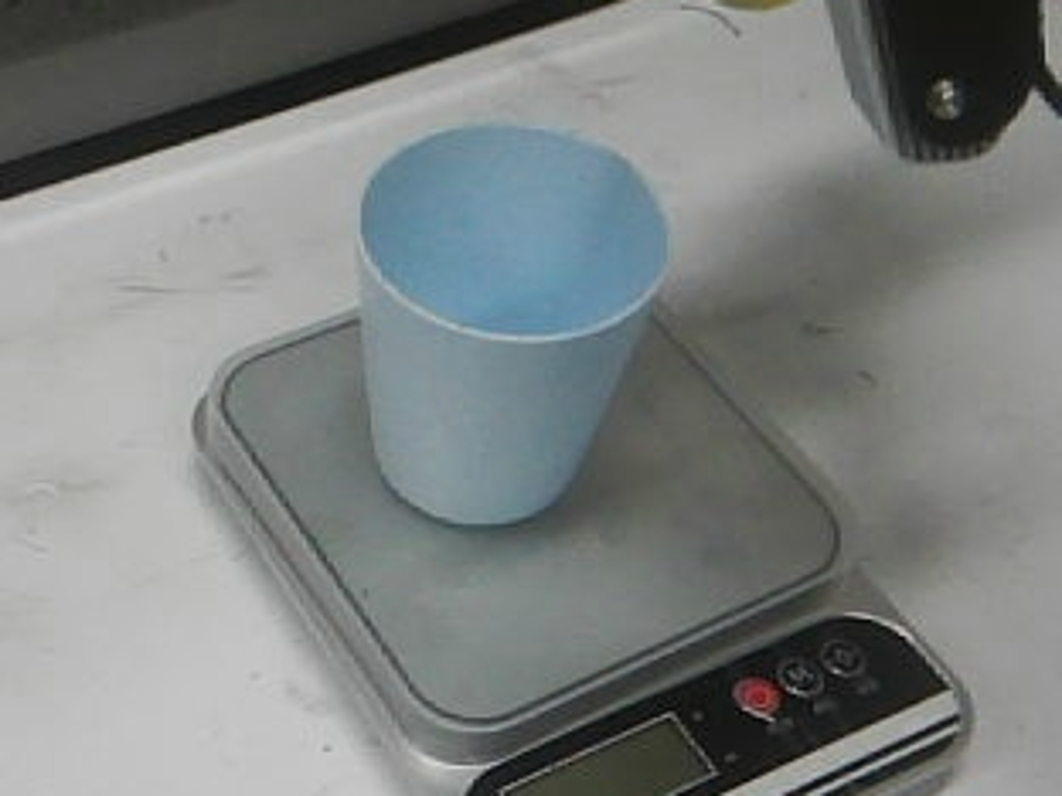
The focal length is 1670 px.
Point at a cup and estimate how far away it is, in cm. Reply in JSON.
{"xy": [512, 246], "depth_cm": 43.2}
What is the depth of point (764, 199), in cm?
59.1
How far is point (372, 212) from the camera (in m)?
0.40
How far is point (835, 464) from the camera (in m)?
0.52
